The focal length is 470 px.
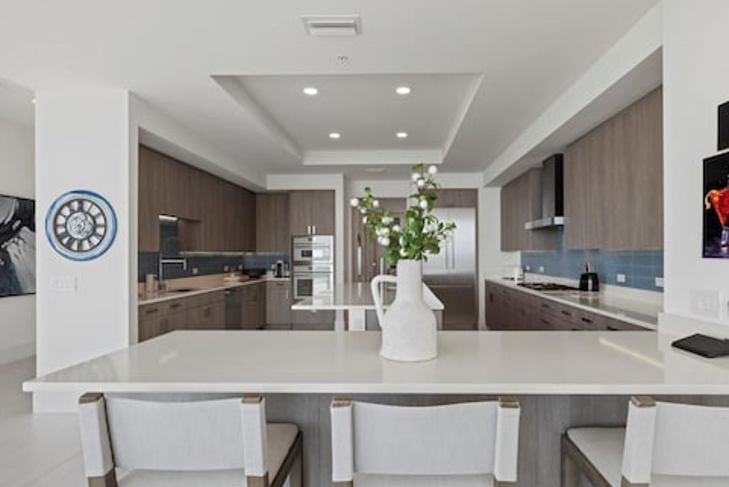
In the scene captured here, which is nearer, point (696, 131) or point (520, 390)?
point (520, 390)

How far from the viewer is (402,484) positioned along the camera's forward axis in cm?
123

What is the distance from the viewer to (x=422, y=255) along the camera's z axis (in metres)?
1.71

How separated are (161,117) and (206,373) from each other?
11.6 ft

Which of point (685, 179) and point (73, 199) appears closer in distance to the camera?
point (685, 179)

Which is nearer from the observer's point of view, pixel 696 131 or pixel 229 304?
pixel 696 131

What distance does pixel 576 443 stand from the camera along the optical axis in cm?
147

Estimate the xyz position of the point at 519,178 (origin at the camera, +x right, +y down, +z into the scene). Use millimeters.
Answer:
(2144, -895, 6369)

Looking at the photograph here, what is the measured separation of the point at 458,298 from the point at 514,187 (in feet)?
6.50

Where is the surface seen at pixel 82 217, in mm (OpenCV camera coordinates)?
(-2204, -197, 3811)

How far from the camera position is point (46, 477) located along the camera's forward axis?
9.08 feet

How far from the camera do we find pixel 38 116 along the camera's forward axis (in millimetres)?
3840

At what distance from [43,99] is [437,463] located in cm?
418

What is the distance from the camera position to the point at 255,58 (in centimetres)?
313

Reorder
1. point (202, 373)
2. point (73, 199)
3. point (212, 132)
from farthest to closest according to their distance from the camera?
point (212, 132)
point (73, 199)
point (202, 373)

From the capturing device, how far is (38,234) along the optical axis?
150 inches

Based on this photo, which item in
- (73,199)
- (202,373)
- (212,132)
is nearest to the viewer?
(202,373)

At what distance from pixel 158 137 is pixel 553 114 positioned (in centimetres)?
350

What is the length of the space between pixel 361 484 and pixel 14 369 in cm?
549

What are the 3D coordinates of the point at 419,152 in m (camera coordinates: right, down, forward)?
(0.78, -1.28, 6.61)

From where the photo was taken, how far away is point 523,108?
13.6ft

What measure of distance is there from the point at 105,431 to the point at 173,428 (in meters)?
0.19

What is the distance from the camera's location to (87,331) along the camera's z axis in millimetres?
3797
